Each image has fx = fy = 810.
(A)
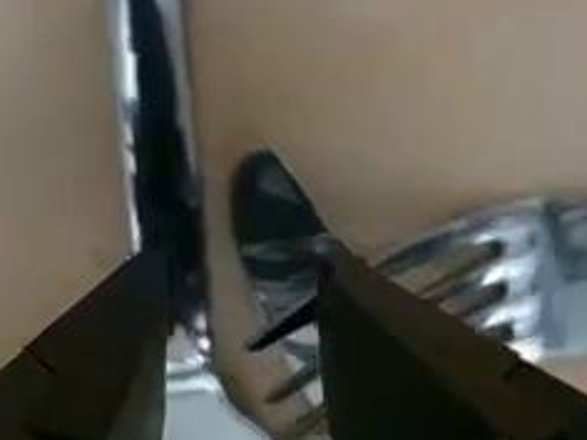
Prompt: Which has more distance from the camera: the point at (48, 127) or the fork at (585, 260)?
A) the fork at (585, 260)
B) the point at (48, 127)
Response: A) the fork at (585, 260)

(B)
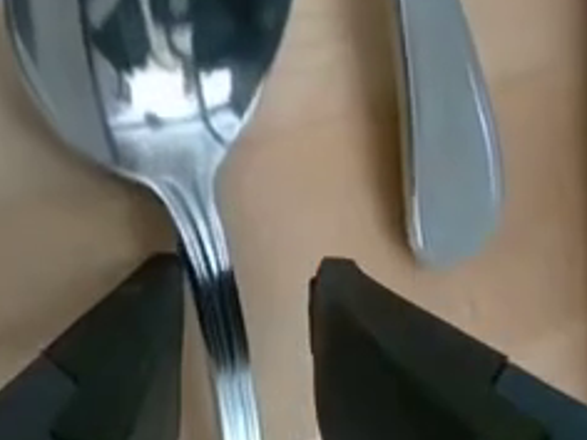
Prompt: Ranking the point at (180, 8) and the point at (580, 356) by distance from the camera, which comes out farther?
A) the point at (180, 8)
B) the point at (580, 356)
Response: B) the point at (580, 356)

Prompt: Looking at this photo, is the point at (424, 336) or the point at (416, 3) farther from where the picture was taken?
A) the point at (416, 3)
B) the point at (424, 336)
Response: A) the point at (416, 3)

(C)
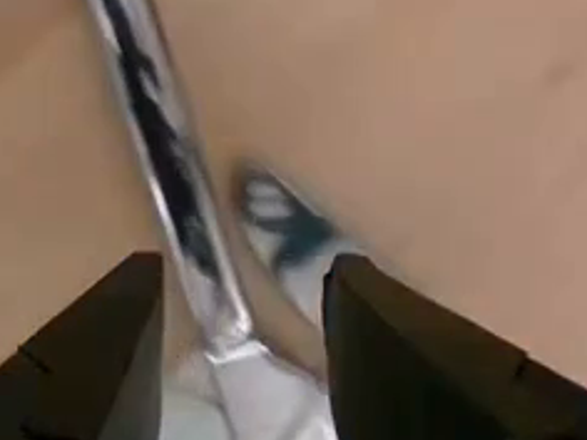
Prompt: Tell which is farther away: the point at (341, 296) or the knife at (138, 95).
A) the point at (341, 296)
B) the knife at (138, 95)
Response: B) the knife at (138, 95)

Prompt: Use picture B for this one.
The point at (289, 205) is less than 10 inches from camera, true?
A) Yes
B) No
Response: A) Yes

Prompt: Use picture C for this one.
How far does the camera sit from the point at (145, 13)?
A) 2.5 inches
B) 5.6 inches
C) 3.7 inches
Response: B) 5.6 inches

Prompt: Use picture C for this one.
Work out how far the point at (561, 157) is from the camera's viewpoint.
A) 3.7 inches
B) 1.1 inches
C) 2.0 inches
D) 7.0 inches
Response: D) 7.0 inches

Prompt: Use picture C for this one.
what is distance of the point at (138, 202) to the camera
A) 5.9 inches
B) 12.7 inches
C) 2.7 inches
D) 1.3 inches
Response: A) 5.9 inches

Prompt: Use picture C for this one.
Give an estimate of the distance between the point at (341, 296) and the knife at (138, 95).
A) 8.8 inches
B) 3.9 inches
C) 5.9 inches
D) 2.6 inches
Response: D) 2.6 inches

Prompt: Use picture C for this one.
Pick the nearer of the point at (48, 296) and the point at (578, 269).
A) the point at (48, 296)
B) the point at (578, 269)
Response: A) the point at (48, 296)

